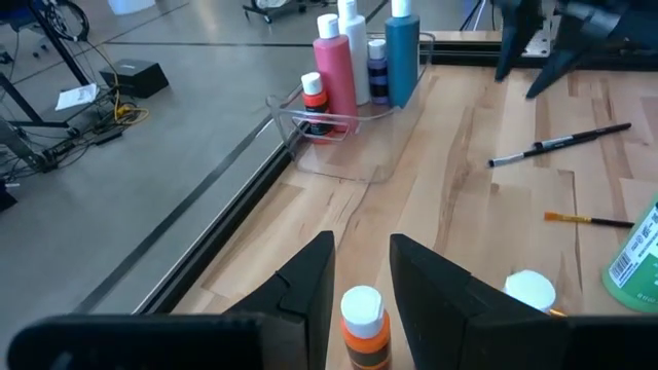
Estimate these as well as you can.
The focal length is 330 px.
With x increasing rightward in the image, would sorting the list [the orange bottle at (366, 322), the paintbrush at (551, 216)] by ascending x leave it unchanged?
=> Yes
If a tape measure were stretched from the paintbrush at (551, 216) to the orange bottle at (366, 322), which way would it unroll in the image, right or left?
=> Left
